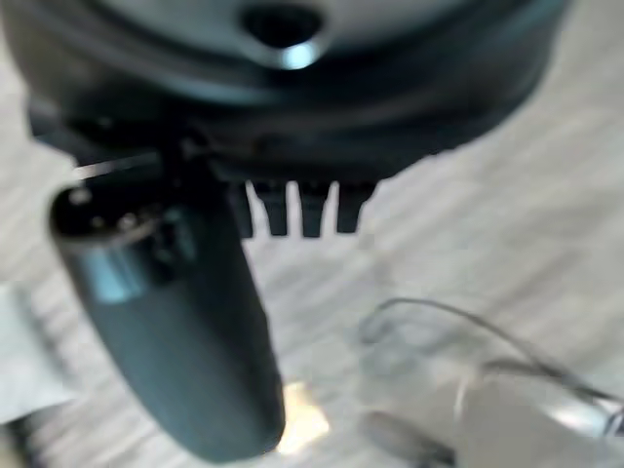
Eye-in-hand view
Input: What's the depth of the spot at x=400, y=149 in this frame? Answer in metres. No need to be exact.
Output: That's 0.06 m.
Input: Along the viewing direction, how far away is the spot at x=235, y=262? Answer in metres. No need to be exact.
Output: It's 0.07 m away.
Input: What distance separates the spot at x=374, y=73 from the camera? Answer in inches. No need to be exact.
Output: Depth: 2 in.
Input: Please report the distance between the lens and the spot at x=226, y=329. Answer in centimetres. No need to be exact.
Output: Looks like 7 cm.
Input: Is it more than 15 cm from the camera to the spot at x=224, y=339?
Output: nope
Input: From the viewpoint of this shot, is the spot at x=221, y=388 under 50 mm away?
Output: nope
